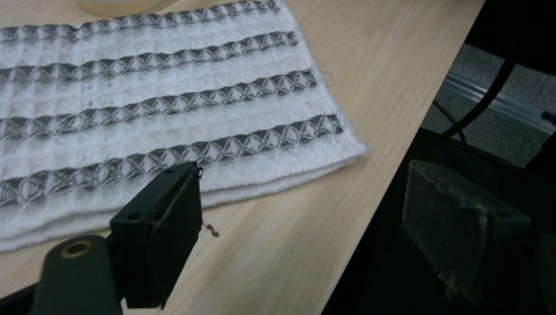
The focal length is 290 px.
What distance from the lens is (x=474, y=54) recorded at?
51.02 inches

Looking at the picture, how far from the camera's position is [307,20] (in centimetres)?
21.5

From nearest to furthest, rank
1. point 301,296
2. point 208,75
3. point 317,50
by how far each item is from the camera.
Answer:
point 301,296 → point 208,75 → point 317,50

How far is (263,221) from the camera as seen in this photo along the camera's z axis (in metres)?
0.13

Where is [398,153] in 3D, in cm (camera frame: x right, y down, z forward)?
(6.4, -0.2, 15.5)

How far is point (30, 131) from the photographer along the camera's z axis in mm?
142

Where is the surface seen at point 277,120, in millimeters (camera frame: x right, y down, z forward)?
(0, -19, 155)

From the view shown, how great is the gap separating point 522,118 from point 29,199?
4.667 ft

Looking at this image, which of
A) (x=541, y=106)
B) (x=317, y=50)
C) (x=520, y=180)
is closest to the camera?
(x=317, y=50)

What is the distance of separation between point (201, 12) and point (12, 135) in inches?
5.10

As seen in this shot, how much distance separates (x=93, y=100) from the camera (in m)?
0.16

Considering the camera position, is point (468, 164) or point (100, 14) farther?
point (468, 164)

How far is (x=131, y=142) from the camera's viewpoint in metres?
0.14

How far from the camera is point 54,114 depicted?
14.9cm

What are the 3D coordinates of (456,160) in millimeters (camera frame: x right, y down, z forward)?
(173, 3, 280)

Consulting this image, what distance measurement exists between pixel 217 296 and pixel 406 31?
213mm

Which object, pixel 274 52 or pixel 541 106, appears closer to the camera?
pixel 274 52

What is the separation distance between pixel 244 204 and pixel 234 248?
0.79 inches

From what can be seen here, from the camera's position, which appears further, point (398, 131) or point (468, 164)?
point (468, 164)

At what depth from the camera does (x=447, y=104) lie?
3.763ft

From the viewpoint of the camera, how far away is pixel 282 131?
0.497 feet

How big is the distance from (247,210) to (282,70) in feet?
0.29

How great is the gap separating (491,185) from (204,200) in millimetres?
256
